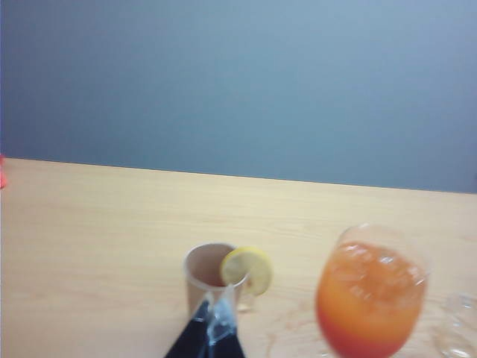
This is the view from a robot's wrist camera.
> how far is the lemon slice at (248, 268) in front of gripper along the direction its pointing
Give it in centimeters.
21.2 cm
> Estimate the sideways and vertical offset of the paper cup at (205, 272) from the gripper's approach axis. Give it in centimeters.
Left: 4.1 cm and down: 21.6 cm
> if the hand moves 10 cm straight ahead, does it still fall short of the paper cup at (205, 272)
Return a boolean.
True
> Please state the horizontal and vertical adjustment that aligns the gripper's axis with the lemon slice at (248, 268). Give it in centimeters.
Right: 1.1 cm and down: 18.5 cm
